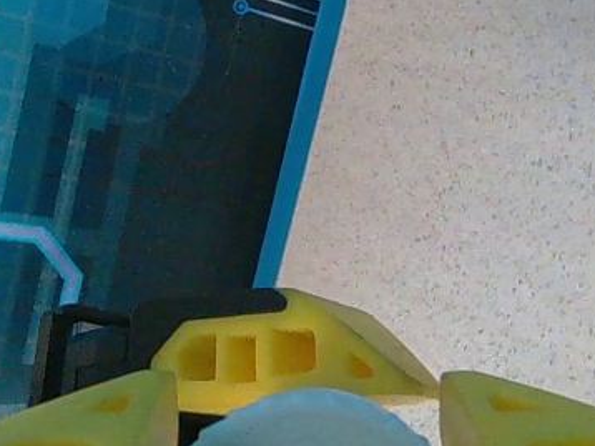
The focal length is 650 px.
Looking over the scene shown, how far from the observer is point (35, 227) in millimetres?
682

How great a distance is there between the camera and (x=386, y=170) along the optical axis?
590 millimetres

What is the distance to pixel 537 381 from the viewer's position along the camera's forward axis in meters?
0.421

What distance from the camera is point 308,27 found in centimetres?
76.2

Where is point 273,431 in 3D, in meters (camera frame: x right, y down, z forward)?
(-0.003, 0.025, 0.081)

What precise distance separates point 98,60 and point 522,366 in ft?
1.636

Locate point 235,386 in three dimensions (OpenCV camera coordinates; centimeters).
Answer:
(-1.4, 3.6, 14.8)

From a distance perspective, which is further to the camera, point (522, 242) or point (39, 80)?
point (39, 80)

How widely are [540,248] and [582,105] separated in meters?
0.097

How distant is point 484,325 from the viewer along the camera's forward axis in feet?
1.526

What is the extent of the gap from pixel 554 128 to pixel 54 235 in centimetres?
51.0

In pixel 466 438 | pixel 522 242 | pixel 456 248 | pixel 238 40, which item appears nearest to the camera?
pixel 466 438

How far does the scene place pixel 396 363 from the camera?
14.1 centimetres

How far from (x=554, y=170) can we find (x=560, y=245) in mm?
50

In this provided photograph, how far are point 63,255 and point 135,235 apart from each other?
78 mm

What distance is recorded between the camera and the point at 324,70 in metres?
0.728

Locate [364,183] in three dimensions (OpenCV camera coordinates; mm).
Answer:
(64, -38, 617)

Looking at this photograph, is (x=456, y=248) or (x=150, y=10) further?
(x=150, y=10)

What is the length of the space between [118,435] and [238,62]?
694 mm

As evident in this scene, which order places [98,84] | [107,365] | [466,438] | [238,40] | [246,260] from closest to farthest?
[466,438]
[107,365]
[98,84]
[238,40]
[246,260]

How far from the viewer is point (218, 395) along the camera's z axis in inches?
5.82

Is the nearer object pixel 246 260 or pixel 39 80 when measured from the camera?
pixel 39 80

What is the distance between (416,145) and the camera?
556 millimetres
